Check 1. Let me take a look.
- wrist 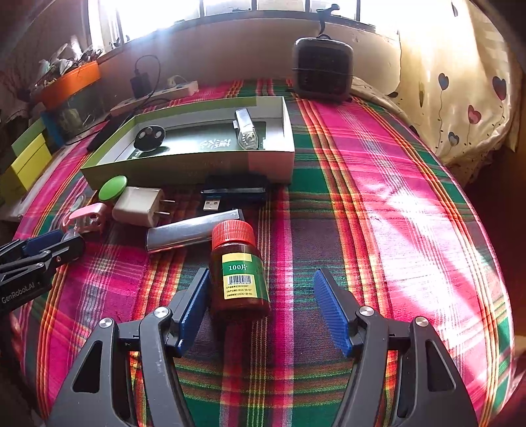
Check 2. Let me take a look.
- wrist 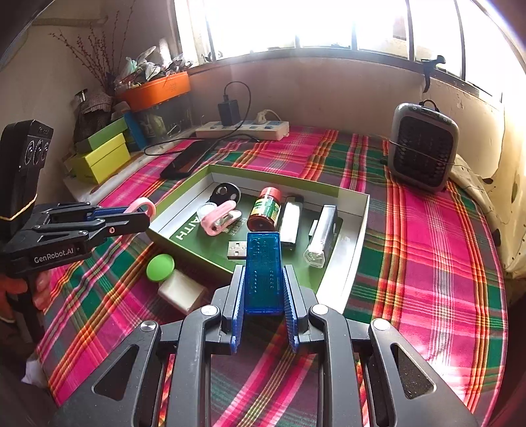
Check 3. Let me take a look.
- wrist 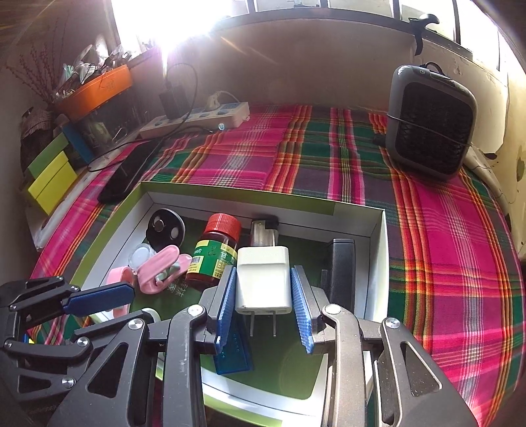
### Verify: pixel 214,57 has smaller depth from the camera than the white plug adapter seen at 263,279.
No

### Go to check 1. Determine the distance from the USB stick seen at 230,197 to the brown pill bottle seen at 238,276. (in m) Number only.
0.075

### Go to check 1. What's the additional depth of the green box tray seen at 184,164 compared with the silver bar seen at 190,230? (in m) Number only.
0.024

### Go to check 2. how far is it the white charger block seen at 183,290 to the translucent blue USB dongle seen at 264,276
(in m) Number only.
0.095

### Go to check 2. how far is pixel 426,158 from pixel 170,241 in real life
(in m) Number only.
0.368

